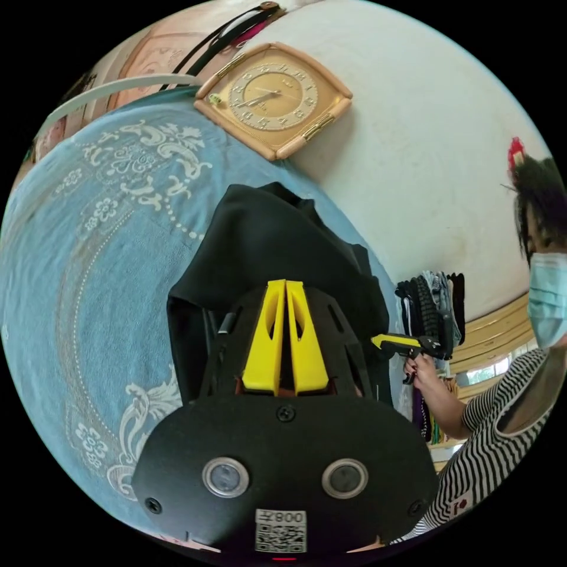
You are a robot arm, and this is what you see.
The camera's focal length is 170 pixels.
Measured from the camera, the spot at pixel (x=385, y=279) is 100 centimeters away.
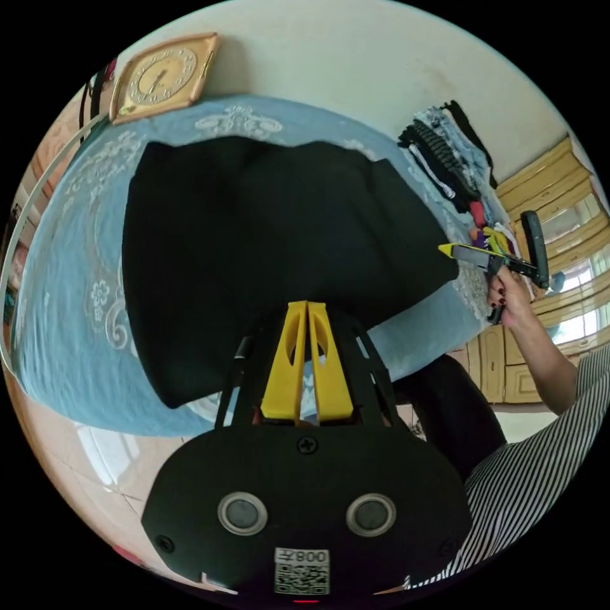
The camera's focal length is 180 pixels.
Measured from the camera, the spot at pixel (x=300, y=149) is 29 centimeters away.
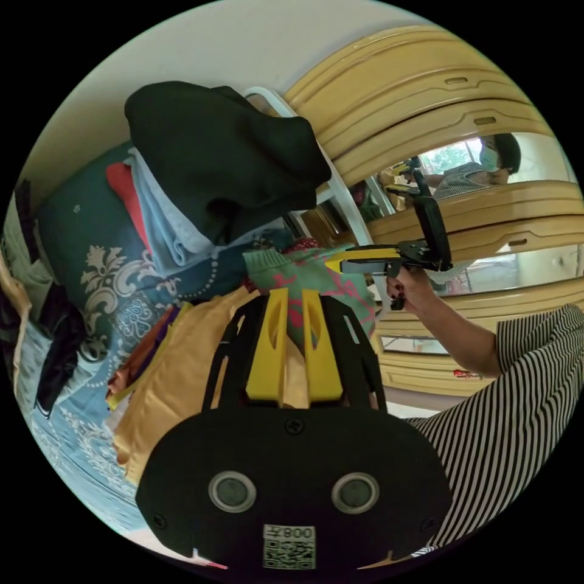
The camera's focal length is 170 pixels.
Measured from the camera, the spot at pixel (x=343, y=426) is 5 centimeters away.
